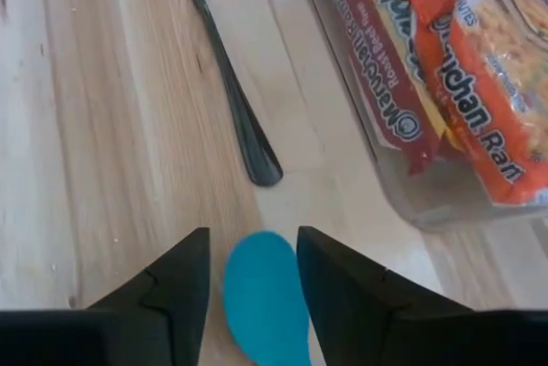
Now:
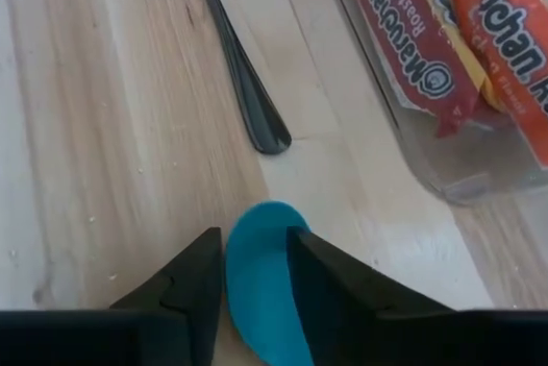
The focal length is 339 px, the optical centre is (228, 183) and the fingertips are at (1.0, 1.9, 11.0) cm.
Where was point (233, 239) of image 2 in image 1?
[232, 260]
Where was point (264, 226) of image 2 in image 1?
[259, 251]
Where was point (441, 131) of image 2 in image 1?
[412, 170]
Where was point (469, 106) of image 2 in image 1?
[432, 151]
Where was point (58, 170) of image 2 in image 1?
[89, 198]
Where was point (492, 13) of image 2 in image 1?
[450, 75]
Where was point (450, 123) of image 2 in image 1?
[419, 163]
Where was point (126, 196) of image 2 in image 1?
[144, 221]
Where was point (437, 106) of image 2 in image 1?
[408, 148]
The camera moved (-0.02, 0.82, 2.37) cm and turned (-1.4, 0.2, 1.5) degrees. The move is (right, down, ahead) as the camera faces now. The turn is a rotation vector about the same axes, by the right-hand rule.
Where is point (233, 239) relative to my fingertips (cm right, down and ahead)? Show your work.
In image 1: (232, 260)
Lens distortion: small
With the camera's turn undone = (232, 260) rotated by (1.4, -0.2, -1.5) degrees = (233, 251)
Shift in y = 251 - 239 = 12 px
Pixels from centre = 251 - 183 = 68 px
Depth = (focal length * move down - pixels from centre * move ahead) / shift = (339 * 0.82 - 68 * 2.37) / 12 = (277.98 - 161.16) / 12 = 116.82 / 12 = 9.7 cm
Right of the camera = (x - centre x) * depth / focal length = (233 - 228) * 9.7 / 339 = 0.1 cm
Down from the camera = (y - centre y) * depth / focal length = (239 - 183) * 9.7 / 339 = 1.6 cm
From the fingertips = (right, down, depth) - fingertips = (0.1, 1.6, 9.7) - (1.0, 1.9, 11.0) = (-0.9, -0.3, -1.3) cm
Between the fingers? yes
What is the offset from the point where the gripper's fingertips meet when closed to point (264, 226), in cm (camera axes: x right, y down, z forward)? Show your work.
In image 1: (259, 251)
Lens distortion: small, but there's too little parallax to triangulate reliably
Depth ≈ 11.2 cm
Right of the camera = (x - centre x) * depth / focal length = (264 - 228) * 11.2 / 339 = 1.2 cm
Down from the camera = (y - centre y) * depth / focal length = (226 - 183) * 11.2 / 339 = 1.4 cm
From the fingertips = (right, down, depth) - fingertips = (1.2, 1.4, 11.2) - (1.0, 1.9, 11.0) = (0.2, -0.5, 0.2) cm
Between the fingers? yes
